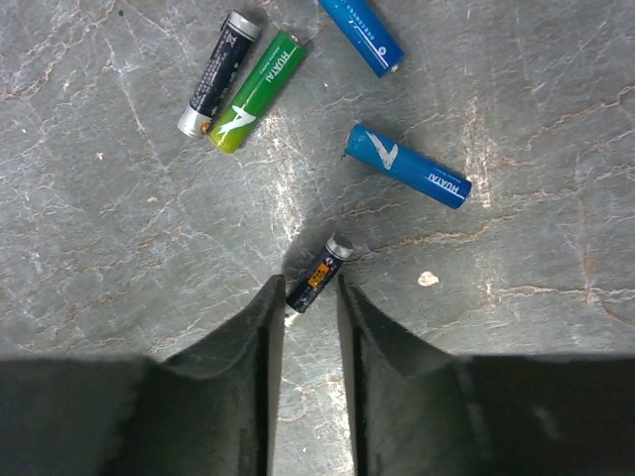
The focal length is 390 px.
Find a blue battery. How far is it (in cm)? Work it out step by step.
Location: (371, 148)
Edge pixels: (348, 136), (466, 197)
Size in pixels = √((466 - 348)² + (197 - 136)²) = 133 px
Real size ≈ 4.2 cm
Depth = focal length · real size / size in pixels = 390 · 4.2 / 133 = 12.3 cm
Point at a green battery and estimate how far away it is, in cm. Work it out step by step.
Location: (285, 54)
Edge pixels: (220, 148), (295, 39)
Size in pixels = √((295 - 220)² + (148 - 39)²) = 132 px
Real size ≈ 4.2 cm
Depth = focal length · real size / size in pixels = 390 · 4.2 / 132 = 12.4 cm
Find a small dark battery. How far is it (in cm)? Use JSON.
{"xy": [335, 252], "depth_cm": 14.2}
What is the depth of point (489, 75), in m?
0.118
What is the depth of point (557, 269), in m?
0.135
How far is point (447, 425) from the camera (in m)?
0.042
